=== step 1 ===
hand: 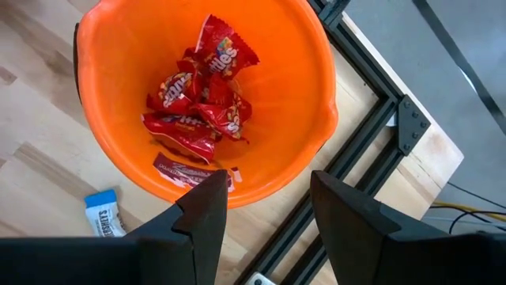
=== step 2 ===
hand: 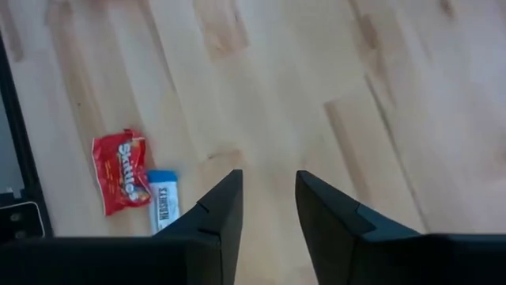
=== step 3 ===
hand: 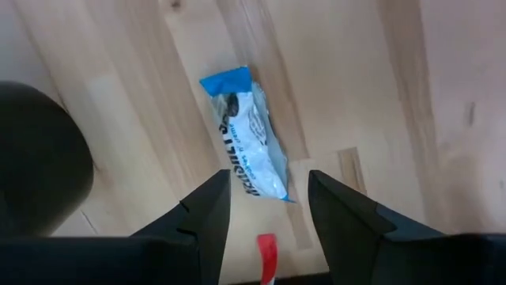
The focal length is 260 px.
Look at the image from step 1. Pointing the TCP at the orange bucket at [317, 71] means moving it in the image up.
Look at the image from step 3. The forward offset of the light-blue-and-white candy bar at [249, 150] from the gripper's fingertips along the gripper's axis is 4.1 cm.
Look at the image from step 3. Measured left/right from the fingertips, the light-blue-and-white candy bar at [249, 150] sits 1.2 cm to the left.
